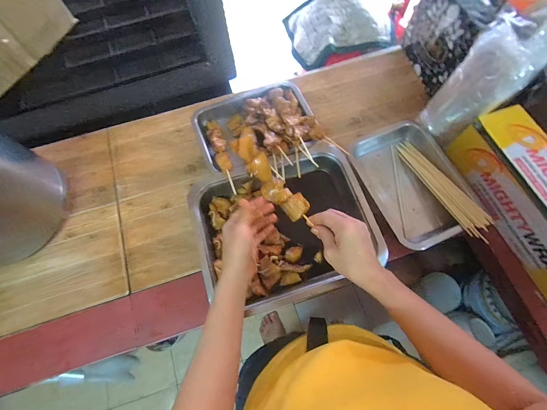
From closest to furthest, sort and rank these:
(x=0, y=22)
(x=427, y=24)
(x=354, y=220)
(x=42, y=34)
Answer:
(x=354, y=220), (x=427, y=24), (x=0, y=22), (x=42, y=34)

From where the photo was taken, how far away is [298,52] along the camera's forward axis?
120.8cm

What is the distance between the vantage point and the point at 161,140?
638 millimetres

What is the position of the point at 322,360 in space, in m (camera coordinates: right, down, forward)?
(0.058, 0.184, 0.322)

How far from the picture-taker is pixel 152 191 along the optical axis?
603 millimetres

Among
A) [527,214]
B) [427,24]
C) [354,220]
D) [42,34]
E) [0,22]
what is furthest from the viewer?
[42,34]

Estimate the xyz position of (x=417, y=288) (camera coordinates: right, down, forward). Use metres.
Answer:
(0.563, 0.328, 1.060)

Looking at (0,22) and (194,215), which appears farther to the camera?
(0,22)

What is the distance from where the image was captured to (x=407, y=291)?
1.203ft

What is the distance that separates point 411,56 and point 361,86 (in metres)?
0.148

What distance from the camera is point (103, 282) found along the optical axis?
536 mm

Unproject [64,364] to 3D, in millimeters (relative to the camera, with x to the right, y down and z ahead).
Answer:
(-391, 299, 507)

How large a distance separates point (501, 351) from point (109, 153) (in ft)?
4.248

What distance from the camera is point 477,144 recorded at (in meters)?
0.532

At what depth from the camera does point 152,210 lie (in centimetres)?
58.8

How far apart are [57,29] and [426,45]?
1.006 metres

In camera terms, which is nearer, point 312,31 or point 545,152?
point 545,152

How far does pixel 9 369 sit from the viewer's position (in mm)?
495

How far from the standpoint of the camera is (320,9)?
111.8cm

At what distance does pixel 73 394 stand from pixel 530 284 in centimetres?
159.9

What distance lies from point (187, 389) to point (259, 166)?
1.023ft

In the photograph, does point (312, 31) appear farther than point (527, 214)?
Yes

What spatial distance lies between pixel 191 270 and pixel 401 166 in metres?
0.508
